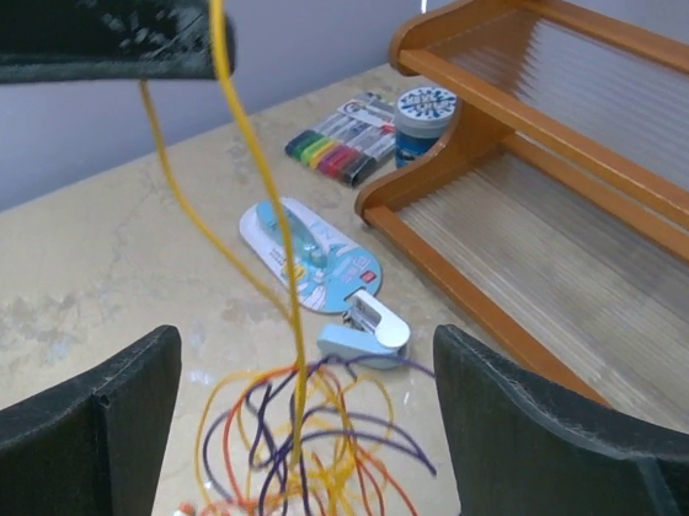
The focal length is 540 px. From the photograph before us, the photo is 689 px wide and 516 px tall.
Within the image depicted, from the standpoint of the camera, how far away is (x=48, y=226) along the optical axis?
0.56 m

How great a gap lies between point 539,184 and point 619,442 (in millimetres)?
488

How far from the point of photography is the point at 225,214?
21.36 inches

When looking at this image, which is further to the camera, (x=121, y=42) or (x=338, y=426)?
(x=338, y=426)

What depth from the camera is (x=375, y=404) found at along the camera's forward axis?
1.269ft

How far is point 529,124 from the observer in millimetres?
334

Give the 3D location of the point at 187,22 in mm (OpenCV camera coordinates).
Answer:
(-34, -51, 115)

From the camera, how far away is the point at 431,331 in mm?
427

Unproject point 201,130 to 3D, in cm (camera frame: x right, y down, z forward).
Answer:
(-18.8, -16.6, 69.4)

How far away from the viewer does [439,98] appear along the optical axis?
523mm

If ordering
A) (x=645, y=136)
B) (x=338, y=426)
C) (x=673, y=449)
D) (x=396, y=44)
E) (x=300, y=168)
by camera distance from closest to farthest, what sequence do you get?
(x=673, y=449)
(x=645, y=136)
(x=338, y=426)
(x=396, y=44)
(x=300, y=168)

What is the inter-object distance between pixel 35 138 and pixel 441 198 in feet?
1.51

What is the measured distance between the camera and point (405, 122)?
517 mm

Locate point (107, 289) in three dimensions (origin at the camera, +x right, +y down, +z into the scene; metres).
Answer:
(-0.222, 0.029, 0.485)

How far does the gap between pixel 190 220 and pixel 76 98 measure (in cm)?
21.1

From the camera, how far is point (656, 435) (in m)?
0.07

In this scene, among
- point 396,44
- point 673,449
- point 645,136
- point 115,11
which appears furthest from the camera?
point 396,44

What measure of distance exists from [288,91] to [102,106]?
0.24 meters

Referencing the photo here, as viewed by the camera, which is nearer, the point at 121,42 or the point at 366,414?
the point at 121,42

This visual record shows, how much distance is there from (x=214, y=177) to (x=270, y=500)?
1.180ft

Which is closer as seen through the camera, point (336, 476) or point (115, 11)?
point (115, 11)

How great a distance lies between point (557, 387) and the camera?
9.9 cm
